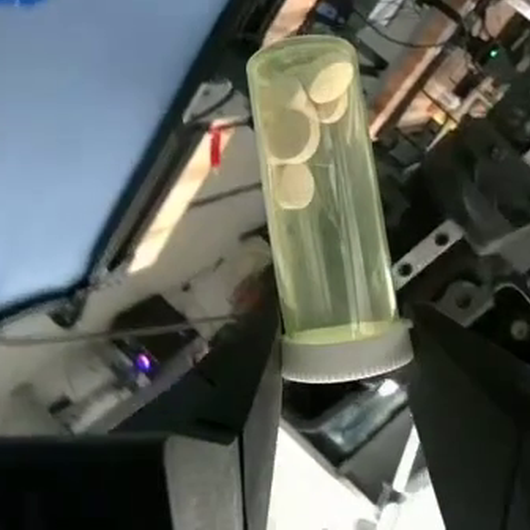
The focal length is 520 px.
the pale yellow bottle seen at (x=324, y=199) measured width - 22 millimetres.
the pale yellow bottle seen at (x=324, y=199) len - 68 millimetres.
